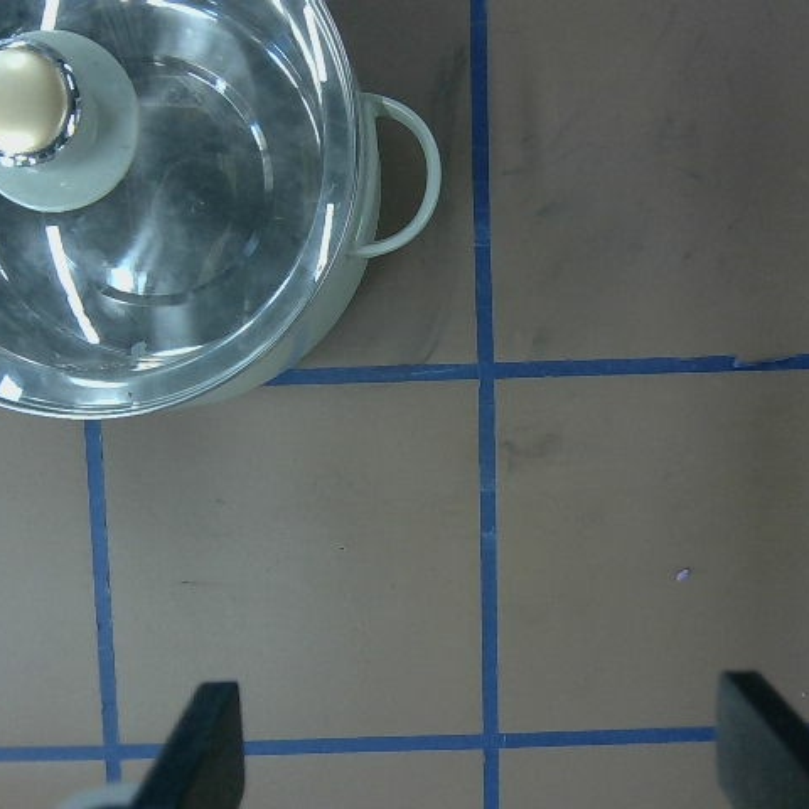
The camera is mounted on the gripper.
Range to the lid @ column 191, row 253? -> 37.7 cm.
how much do we shift the wrist sideways to center the fingers on the lid @ column 191, row 253 -> Left 12.1 cm.
